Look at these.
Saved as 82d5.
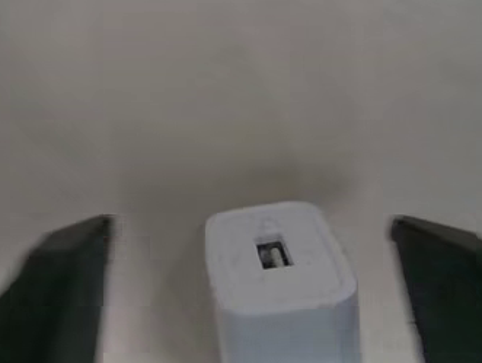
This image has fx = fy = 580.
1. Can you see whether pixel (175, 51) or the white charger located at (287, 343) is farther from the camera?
pixel (175, 51)
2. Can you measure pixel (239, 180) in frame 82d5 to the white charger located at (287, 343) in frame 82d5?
1.5 inches
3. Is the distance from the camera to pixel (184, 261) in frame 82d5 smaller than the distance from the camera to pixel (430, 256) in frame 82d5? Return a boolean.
false
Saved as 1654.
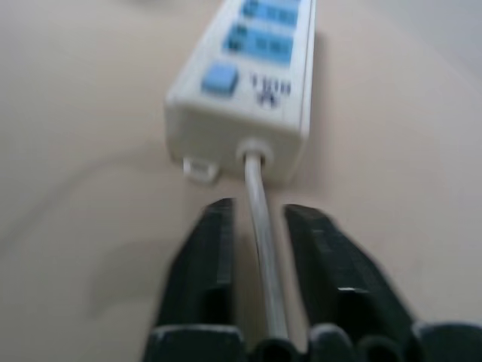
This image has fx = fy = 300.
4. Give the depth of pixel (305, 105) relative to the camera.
4.6 inches
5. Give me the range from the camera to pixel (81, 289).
4.0 inches
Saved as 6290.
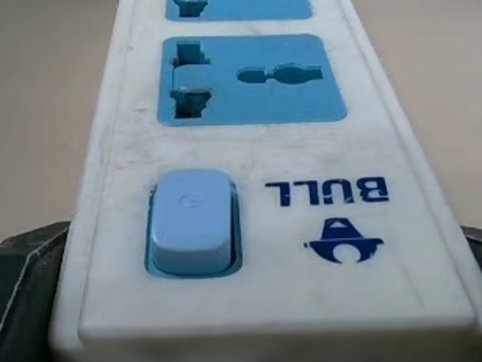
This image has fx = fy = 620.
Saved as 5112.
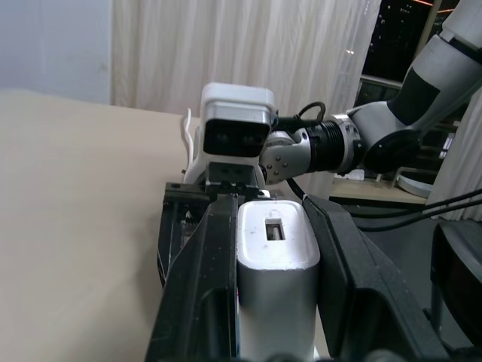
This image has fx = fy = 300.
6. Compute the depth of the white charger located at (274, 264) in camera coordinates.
2.9 inches
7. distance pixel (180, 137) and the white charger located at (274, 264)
18.1 inches
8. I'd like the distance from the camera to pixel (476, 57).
10.3 inches
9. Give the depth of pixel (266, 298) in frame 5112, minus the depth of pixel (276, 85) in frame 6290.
-1.4 inches
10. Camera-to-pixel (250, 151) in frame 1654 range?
4.8 inches
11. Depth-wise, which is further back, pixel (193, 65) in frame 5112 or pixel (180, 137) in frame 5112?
pixel (193, 65) in frame 5112
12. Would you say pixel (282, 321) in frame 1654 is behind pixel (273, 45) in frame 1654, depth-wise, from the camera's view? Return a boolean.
false
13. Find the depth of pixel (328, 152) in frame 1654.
6.5 inches
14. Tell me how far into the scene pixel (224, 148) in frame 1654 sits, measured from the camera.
4.7 inches
